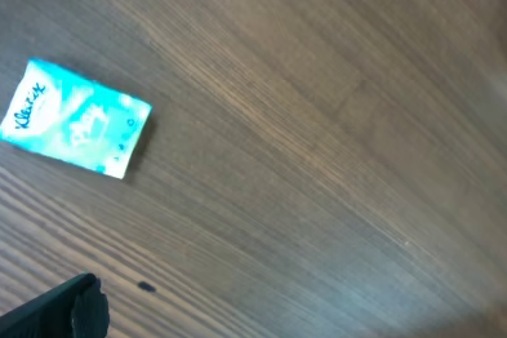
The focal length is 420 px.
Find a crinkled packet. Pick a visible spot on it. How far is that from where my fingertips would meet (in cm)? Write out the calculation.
Where the fingertips would meet: at (311, 296), depth ~ 9.5 cm
Crinkled packet: at (72, 120), depth ~ 25.1 cm
Ahead = object depth - fingertip depth = 25.1 - 9.5 = 15.6 cm
Right of the fingertips ~ -14.6 cm
Down from the fingertips ~ -5.0 cm
Total distance = sqrt(ahead**2 + right**2 + down**2) = sqrt(15.6**2 + (-14.6)**2 + (-5.0)**2) = 21.9 cm
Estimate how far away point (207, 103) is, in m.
0.319
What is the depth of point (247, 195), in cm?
33.3
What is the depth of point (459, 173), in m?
0.432
